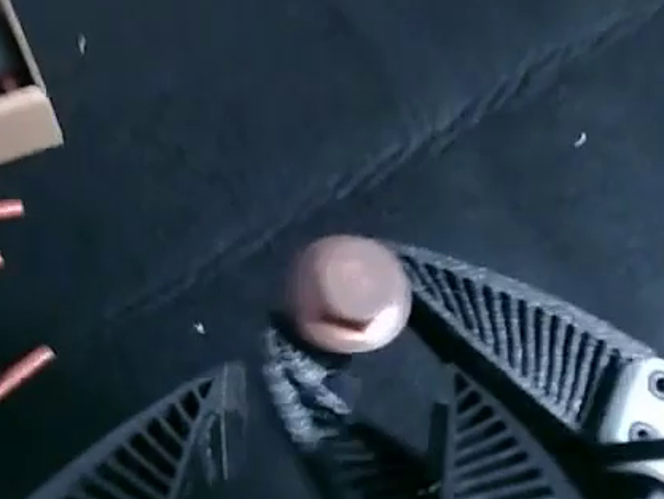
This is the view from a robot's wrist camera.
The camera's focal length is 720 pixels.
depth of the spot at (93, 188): 0.316 metres
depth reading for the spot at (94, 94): 0.331 metres
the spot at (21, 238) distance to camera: 0.304 metres
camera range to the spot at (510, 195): 0.344 metres
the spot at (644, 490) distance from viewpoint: 0.121 metres
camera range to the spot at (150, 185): 0.320 metres
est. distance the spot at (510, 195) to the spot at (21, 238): 0.221 metres
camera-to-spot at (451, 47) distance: 0.366 metres
